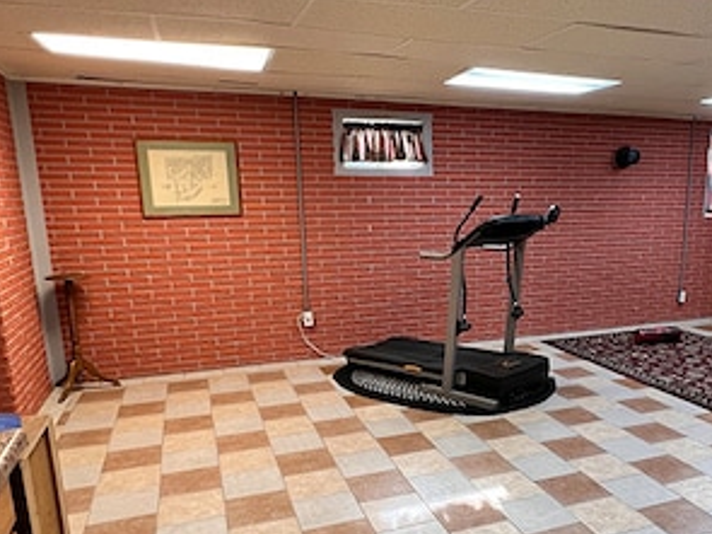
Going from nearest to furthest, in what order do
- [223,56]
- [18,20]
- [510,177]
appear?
1. [18,20]
2. [223,56]
3. [510,177]

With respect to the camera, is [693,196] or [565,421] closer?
[565,421]

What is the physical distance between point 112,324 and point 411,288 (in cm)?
248

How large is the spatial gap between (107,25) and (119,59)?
84 cm

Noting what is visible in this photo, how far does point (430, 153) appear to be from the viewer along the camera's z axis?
561 cm

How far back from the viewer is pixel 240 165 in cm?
523

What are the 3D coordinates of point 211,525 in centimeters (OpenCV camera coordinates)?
(-63, 118, 280)

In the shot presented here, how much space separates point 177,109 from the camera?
16.7 feet

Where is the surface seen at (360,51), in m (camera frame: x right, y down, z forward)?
(0.07, -1.21, 3.71)

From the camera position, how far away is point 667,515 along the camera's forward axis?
253cm

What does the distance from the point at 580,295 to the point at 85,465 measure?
468 cm

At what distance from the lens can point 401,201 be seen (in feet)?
18.3

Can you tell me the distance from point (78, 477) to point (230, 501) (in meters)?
0.93

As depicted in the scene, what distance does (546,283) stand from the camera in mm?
6017

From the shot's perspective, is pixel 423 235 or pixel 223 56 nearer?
pixel 223 56

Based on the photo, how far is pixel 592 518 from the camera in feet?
8.43

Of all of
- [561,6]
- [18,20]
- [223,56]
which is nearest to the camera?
[561,6]

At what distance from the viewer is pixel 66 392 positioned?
188 inches

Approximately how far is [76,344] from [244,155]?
193 centimetres

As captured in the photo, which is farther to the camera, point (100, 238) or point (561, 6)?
point (100, 238)

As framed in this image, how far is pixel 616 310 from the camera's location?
6275 mm

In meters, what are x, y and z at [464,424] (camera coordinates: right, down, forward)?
(0.72, 1.02, 3.81)

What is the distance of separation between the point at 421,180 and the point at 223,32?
2.59 m
